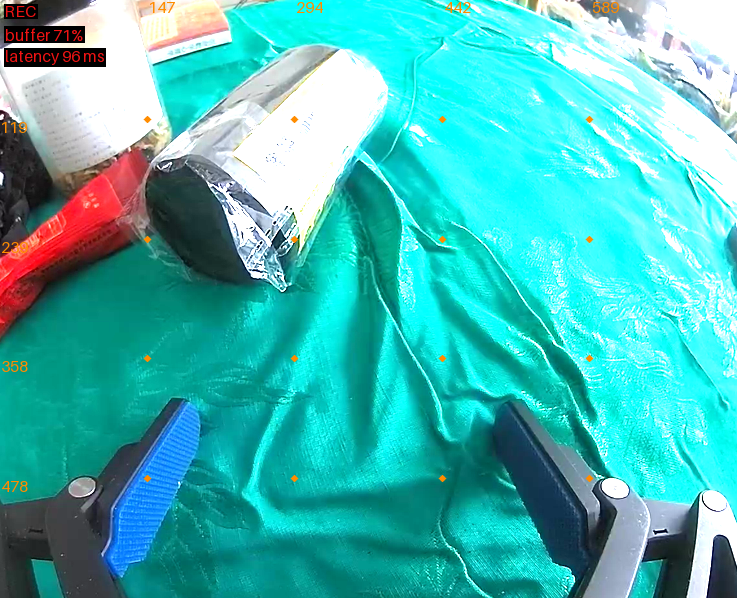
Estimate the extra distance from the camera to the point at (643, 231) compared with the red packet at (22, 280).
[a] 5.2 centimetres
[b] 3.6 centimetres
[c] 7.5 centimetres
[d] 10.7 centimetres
a
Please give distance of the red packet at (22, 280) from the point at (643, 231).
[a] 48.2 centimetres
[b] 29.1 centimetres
b
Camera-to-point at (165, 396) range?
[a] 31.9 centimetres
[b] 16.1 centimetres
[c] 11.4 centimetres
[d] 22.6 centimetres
c
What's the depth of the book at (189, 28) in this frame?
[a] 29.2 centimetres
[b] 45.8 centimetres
a
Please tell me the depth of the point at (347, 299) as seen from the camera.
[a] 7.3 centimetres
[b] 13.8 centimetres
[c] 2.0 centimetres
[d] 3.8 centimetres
b
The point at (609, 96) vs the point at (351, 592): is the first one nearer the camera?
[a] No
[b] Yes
a
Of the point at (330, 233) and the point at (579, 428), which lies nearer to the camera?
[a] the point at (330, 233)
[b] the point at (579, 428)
b
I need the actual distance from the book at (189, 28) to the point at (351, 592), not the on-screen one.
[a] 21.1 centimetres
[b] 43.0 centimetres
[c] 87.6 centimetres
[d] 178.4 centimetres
b
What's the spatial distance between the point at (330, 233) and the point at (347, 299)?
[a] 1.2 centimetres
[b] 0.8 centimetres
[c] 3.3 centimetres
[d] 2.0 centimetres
c
